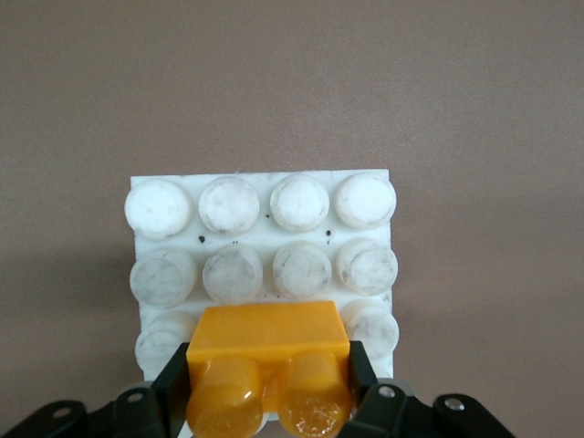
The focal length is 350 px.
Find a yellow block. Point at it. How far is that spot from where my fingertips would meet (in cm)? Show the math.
Where the fingertips would meet: pixel (272, 356), depth ≈ 16.4 cm
Yellow block: pixel (260, 359), depth ≈ 13.2 cm
Ahead = object depth − fingertip depth = 13.2 − 16.4 = -3.2 cm
Right of the fingertips ≈ -0.2 cm
Down from the fingertips ≈ -1.1 cm
Total distance = √(ahead² + right² + down²) = √((-3.2)² + (-0.2)² + (-1.1)²) = 3.4 cm
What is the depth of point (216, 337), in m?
0.139
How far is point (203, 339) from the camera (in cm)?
13.7
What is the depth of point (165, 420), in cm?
11.4
